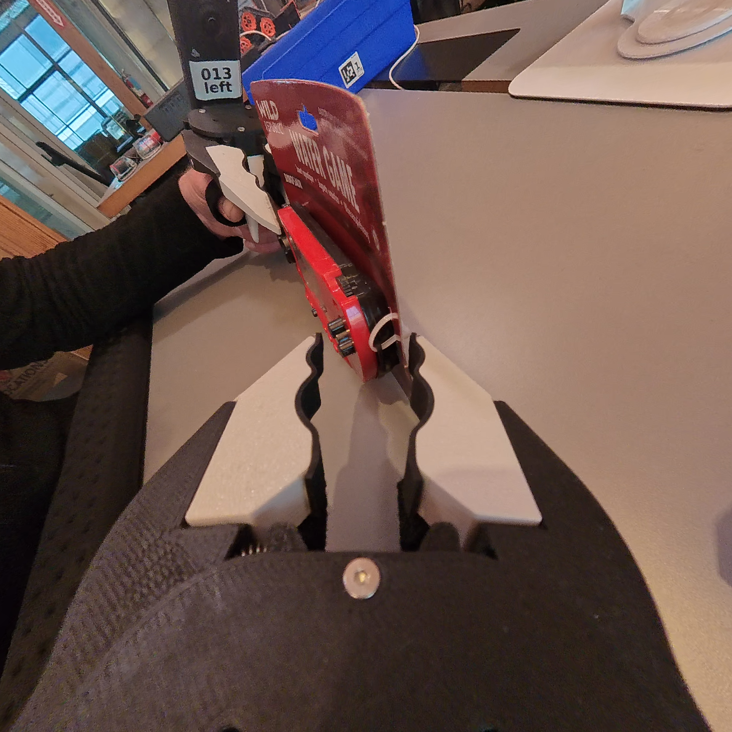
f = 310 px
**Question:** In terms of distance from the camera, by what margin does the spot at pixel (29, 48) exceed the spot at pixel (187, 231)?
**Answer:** 3508 millimeters, approximately.

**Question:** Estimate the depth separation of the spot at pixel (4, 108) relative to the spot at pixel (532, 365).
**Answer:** 3598 millimeters behind.

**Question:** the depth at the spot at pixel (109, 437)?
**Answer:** Its depth is about 292 millimeters.

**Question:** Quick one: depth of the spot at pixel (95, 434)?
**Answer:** 307 millimeters or so.

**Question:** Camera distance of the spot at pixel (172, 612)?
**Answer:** Approximately 45 millimeters.

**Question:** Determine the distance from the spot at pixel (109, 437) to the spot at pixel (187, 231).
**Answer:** Around 234 millimeters, point to point.

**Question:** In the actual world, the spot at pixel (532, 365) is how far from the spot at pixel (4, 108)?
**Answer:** They're about 6586 millimeters apart.

